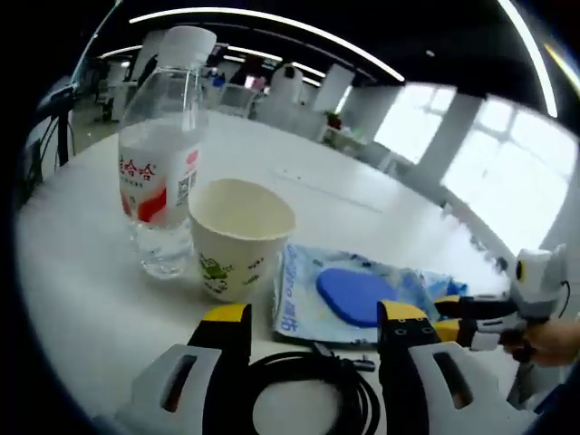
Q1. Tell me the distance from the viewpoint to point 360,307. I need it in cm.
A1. 17.8

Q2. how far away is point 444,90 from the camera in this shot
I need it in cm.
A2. 226.5

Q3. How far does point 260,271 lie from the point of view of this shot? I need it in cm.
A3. 12.9

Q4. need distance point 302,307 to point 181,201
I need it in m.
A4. 0.129

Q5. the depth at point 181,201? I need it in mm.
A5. 99

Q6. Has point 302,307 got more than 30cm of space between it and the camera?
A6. Nope.

